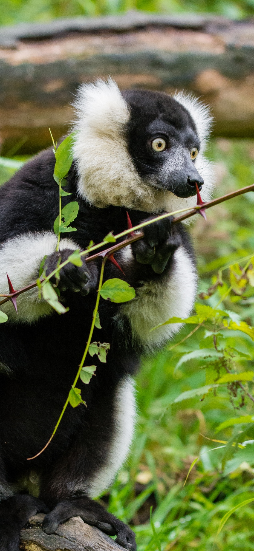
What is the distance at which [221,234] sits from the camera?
46.5ft

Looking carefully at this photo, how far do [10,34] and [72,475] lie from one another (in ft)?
24.3

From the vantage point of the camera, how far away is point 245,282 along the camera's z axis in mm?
6030

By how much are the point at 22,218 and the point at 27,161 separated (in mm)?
1018

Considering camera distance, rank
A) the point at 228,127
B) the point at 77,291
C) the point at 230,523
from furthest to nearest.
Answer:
the point at 228,127 > the point at 230,523 > the point at 77,291

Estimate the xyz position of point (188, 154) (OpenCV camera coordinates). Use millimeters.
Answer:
(361, -707, 6829)

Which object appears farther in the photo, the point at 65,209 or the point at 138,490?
the point at 138,490

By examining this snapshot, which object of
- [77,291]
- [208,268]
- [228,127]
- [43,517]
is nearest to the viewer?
[77,291]

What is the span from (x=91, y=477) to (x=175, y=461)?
3.26 metres

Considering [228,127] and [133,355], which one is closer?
[133,355]

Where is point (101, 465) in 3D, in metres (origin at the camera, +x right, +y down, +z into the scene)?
(-0.15, 1.15, 7.05)

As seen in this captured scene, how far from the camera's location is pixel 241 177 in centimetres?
1790

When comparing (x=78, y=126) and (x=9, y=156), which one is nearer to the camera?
(x=78, y=126)

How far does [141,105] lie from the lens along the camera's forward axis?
7.09m

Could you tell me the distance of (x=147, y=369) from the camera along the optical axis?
12.4 metres

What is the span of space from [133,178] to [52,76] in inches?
243

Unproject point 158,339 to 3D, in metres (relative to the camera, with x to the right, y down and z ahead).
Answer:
(0.19, 0.38, 6.94)

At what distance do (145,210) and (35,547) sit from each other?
2138mm

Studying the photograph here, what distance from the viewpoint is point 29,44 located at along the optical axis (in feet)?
42.8

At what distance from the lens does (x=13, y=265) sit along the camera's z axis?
600 cm

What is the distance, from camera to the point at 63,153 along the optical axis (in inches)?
200

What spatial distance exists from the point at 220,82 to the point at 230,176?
4.28 metres

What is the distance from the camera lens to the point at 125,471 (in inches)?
400
